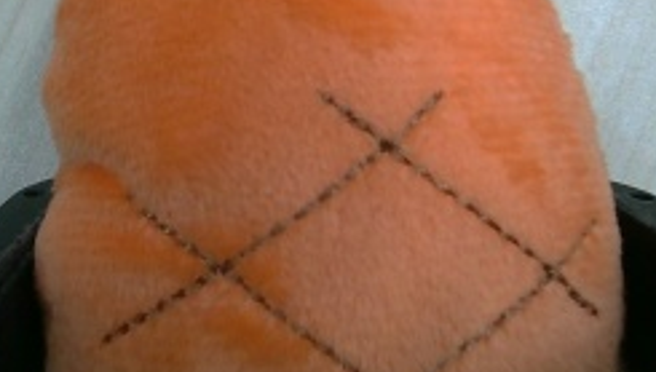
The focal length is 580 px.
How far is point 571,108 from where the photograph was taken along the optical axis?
63mm

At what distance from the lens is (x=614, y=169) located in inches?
4.56

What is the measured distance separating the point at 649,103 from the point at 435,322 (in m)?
0.086

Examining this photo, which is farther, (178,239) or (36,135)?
(36,135)

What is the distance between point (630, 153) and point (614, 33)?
0.024 meters

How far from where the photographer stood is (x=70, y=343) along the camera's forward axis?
0.061 metres

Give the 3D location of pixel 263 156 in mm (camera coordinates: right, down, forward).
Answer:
(-6, -3, 54)

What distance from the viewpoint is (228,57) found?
0.182 feet

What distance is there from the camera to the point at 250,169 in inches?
2.14

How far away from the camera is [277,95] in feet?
0.180

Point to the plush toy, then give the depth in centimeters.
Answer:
(325, 180), 5.5 centimeters

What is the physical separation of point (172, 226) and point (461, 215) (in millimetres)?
28

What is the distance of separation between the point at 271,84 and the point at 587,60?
0.084m

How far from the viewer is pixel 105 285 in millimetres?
58

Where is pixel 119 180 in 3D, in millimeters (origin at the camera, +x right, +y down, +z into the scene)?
(-21, -1, 58)

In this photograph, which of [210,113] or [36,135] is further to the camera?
[36,135]

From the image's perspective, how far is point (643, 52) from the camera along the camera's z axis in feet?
0.386
